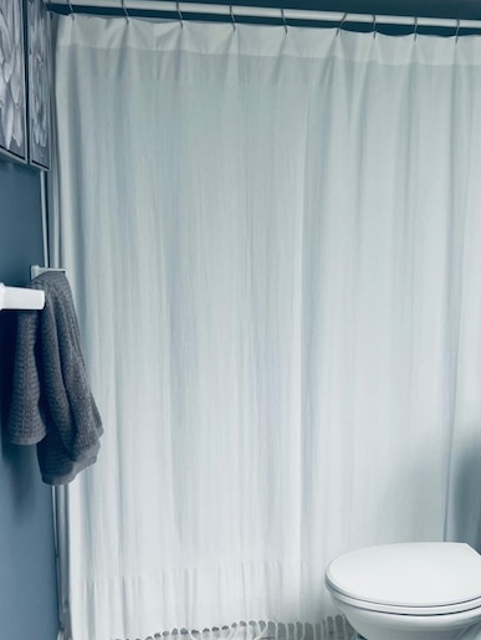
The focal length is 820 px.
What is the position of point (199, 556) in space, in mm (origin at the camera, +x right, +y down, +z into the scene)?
(-135, 785, 2735)

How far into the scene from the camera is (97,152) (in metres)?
2.54

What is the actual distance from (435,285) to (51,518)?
1.45 meters

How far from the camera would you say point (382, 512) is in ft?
9.19

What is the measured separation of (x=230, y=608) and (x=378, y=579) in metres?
0.72

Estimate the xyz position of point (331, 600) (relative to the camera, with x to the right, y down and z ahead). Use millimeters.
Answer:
(312, 965, 2799)

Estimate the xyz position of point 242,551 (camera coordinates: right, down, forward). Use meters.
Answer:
(0.01, 0.78, 2.76)

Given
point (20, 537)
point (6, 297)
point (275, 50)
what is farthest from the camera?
point (275, 50)

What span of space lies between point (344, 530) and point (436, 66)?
1.57 m

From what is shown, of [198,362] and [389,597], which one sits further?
[198,362]

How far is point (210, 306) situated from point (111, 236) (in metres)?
0.38

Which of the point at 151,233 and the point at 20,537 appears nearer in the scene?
the point at 20,537

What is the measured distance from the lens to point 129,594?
2.70m

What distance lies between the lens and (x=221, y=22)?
8.57 feet

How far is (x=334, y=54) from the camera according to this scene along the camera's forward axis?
261 centimetres

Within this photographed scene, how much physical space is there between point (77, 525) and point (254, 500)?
1.88 ft

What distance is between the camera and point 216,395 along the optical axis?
2679 millimetres

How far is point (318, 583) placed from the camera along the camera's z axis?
9.17 feet

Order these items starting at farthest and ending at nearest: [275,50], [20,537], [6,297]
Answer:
[275,50]
[20,537]
[6,297]

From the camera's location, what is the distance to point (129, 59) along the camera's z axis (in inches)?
99.4

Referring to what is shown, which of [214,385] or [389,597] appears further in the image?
[214,385]

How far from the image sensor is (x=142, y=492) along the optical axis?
268 cm

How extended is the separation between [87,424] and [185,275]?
0.81 m
